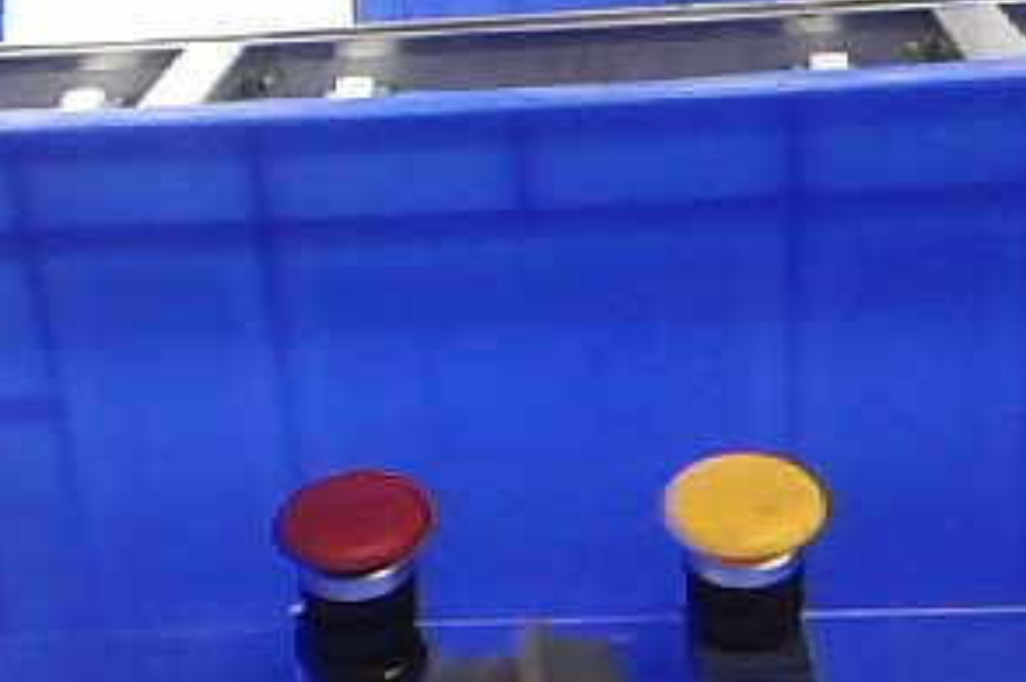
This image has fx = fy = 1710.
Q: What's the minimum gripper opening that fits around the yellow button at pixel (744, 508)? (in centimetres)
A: 3.7
